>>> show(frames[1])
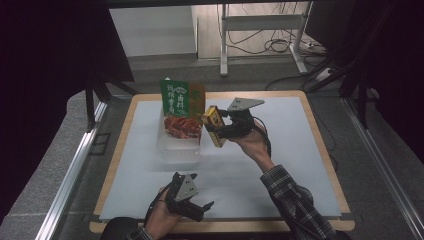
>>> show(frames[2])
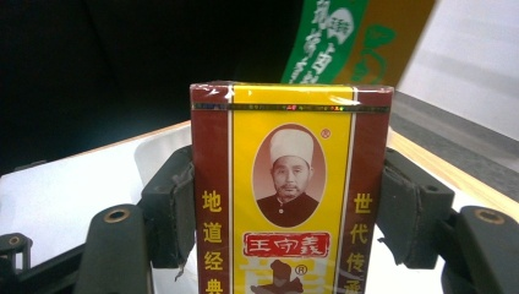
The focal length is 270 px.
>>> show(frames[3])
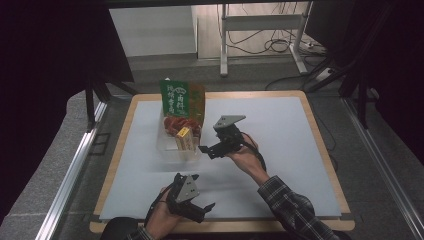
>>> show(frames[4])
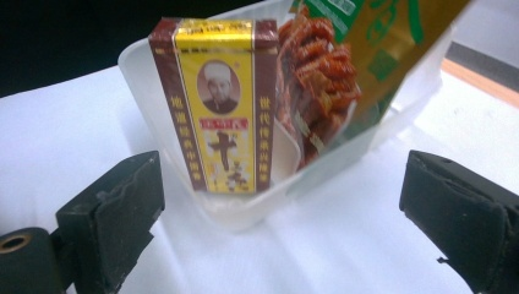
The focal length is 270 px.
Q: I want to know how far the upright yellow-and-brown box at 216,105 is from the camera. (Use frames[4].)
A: 143 mm
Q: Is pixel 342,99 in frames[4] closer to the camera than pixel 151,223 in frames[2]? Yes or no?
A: no
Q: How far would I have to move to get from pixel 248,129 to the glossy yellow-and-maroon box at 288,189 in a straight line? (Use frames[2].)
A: 23 mm
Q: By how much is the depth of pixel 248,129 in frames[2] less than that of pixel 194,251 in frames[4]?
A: 109 mm
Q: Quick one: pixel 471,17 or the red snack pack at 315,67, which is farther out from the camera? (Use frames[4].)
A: pixel 471,17
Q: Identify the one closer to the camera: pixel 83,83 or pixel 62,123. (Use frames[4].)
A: pixel 62,123
